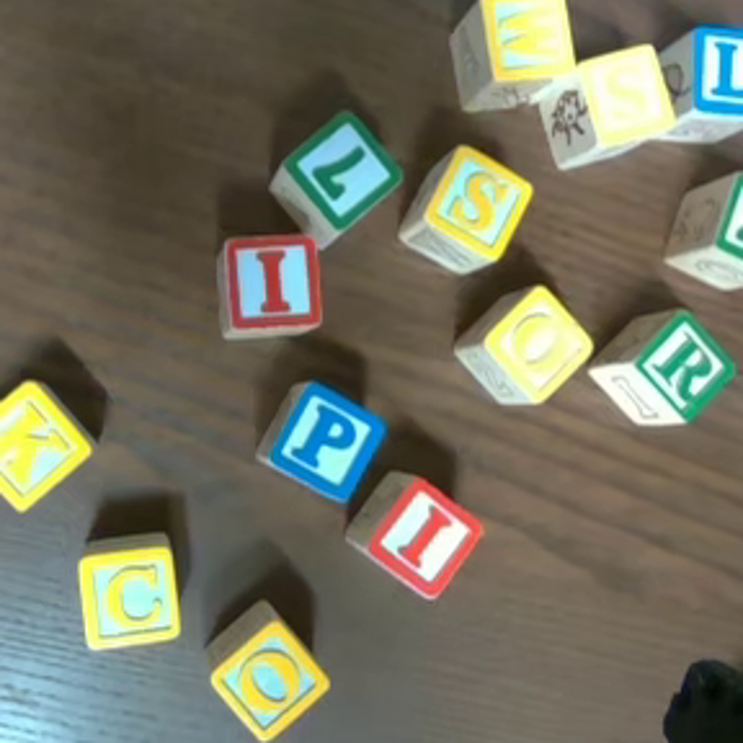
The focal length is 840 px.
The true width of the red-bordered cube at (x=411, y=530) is 37 millimetres.
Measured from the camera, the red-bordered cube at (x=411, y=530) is 275 millimetres away.
